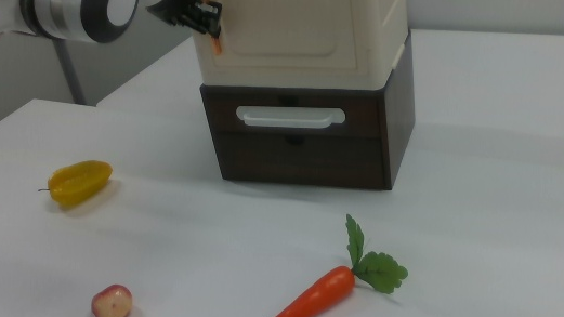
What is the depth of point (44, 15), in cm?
83.5
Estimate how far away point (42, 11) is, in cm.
83.3
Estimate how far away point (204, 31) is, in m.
1.131
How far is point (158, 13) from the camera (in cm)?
98.9
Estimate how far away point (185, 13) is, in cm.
102.7
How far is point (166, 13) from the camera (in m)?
0.988
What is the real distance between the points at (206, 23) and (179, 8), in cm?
9.1
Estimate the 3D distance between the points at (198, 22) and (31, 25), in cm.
27.3
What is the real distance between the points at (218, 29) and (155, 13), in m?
0.141
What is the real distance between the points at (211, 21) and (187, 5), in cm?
5.2
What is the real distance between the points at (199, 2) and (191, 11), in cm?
1.9
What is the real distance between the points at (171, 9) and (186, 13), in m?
0.048
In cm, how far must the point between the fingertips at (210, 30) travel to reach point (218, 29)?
2.5
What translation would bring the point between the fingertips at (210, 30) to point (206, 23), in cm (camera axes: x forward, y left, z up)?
-5.6, -0.2, 0.1
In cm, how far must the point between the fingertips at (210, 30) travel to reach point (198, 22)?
7.5
